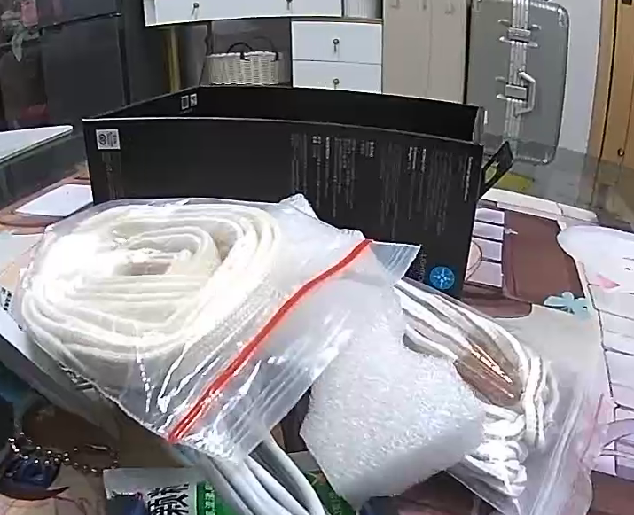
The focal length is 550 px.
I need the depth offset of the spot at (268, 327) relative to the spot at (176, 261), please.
My estimate is -26 millimetres.

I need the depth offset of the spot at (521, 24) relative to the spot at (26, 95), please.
My estimate is -821 millimetres.

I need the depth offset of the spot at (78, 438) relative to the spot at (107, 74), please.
My estimate is -2092 millimetres.

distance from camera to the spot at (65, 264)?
About 140 millimetres from the camera.

